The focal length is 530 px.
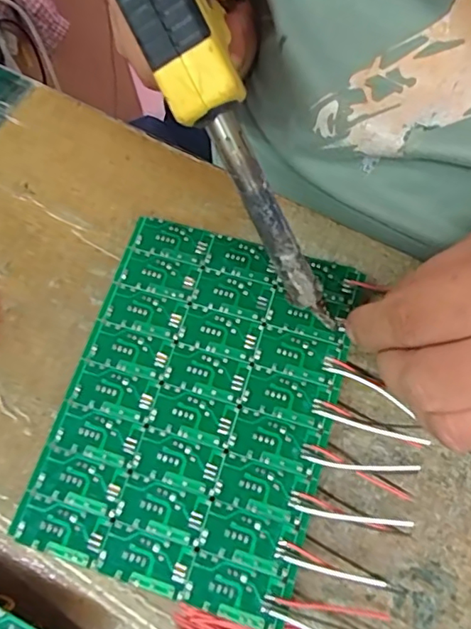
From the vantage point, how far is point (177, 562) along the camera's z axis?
0.703 ft

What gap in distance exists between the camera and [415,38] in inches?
8.71

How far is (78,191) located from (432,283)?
19.6cm

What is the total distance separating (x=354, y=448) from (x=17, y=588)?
0.154 metres

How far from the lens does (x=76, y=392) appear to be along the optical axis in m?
0.238

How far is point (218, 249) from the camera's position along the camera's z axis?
25.8 cm

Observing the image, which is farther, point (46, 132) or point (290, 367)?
point (46, 132)

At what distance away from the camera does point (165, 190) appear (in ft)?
0.941

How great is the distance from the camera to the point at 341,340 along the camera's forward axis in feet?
0.792

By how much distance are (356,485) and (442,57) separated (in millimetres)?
185

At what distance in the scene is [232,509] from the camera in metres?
0.220

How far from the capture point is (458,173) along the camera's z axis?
233mm

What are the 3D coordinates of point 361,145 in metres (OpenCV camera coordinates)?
(0.056, -0.075, 0.233)

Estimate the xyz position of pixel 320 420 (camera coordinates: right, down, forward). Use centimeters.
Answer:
(3.7, 4.5, 23.0)

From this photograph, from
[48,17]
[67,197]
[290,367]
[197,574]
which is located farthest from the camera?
[48,17]

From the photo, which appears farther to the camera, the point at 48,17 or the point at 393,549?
the point at 48,17

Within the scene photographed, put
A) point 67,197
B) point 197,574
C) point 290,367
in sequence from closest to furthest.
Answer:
point 197,574 → point 290,367 → point 67,197

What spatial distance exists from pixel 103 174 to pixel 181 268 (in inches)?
3.27

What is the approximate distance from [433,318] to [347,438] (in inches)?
3.15

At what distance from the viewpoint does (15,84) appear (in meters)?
0.318

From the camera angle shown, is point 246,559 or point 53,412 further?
point 53,412

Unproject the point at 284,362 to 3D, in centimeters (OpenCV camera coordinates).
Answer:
(2.2, 2.1, 23.9)

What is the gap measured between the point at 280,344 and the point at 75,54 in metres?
0.830
